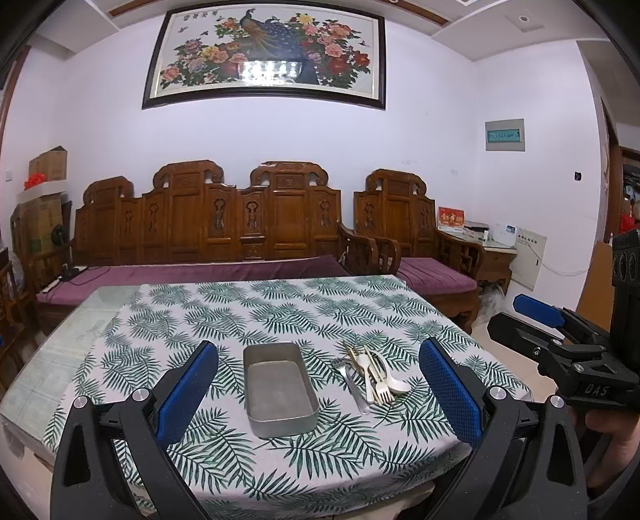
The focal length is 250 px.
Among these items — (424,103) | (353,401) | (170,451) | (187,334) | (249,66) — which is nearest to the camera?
(170,451)

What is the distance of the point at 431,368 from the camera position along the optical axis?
99mm

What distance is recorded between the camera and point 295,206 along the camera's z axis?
1.624m

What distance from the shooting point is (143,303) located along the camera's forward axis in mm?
710

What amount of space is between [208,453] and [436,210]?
2.095m

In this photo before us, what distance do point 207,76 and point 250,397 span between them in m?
1.899

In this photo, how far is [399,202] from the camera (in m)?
1.774

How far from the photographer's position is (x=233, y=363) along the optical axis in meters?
0.506

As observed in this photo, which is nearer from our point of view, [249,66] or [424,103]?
[249,66]

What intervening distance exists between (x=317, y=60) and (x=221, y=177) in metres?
1.116

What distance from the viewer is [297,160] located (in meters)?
1.599

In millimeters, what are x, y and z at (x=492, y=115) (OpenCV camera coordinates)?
(1590, -1361, 1593)

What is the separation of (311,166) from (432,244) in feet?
3.635

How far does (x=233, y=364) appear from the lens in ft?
1.652

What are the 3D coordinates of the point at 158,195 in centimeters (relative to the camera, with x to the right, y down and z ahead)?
(-109.9, -45.3, 139.8)

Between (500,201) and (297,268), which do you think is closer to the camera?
(297,268)

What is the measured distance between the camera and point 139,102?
3.869 ft

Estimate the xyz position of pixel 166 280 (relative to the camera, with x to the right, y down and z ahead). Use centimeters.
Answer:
(-85.0, 10.4, 118.5)

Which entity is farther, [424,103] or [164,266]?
[424,103]

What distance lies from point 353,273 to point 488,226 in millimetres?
1461

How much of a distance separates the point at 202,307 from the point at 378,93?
1.840m

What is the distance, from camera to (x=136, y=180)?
135.9 centimetres

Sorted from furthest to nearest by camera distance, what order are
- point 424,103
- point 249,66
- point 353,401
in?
1. point 424,103
2. point 249,66
3. point 353,401
